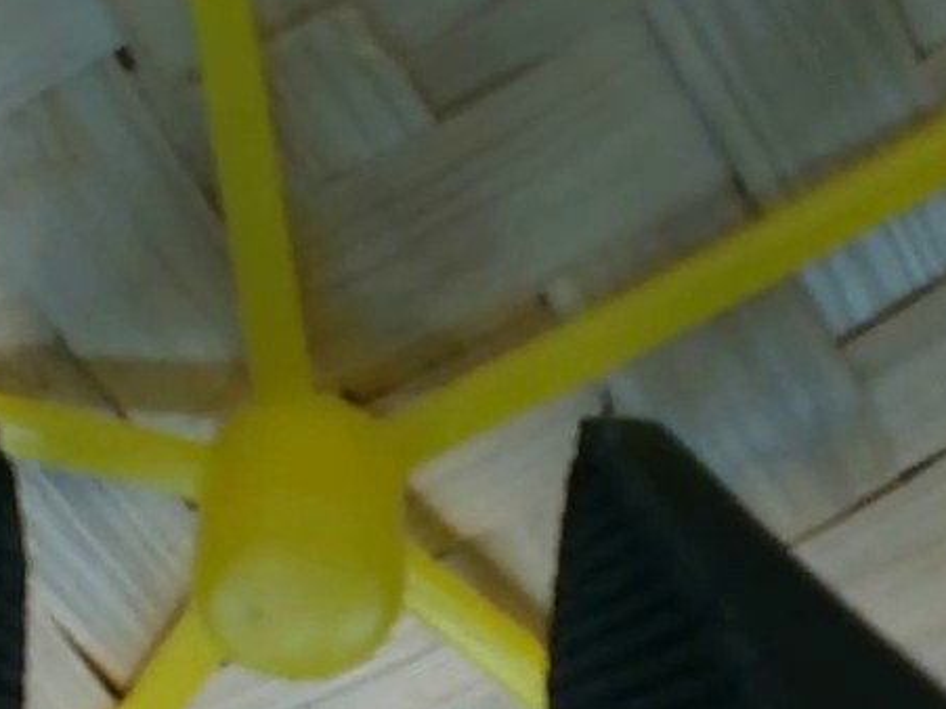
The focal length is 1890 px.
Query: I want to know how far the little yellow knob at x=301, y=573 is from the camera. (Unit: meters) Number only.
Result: 0.124
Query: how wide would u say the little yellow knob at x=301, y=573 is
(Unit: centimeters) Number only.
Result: 1.4
